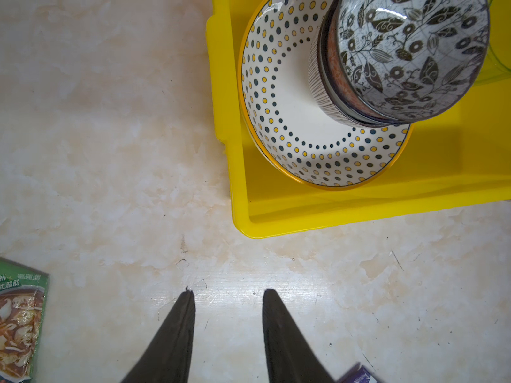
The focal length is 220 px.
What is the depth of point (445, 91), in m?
0.166
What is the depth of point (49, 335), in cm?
24.6
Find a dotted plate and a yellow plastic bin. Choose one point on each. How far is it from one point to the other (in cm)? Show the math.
Dotted plate: pixel (332, 156), depth ≈ 24.6 cm
Yellow plastic bin: pixel (477, 138), depth ≈ 29.0 cm
Offset in the image plane ≈ 21.9 cm
Depth offset = 29.0 - 24.6 = 4.4 cm
Distance = √(offset in the image plane² + depth offset²) = √(21.9² + 4.4²) = 22.3 cm
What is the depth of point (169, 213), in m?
0.260
